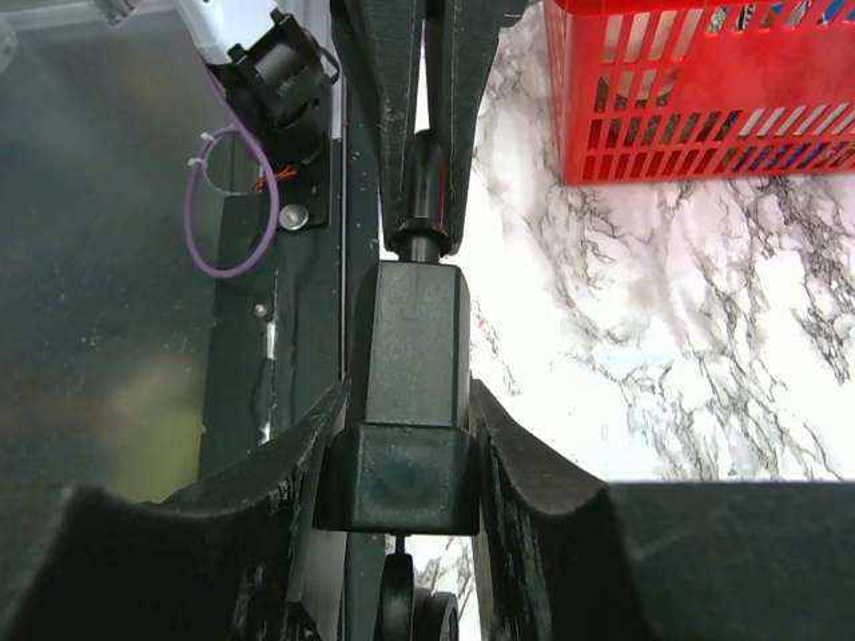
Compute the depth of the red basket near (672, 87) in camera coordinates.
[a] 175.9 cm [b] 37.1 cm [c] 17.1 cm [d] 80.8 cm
b
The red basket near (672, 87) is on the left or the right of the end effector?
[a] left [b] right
b
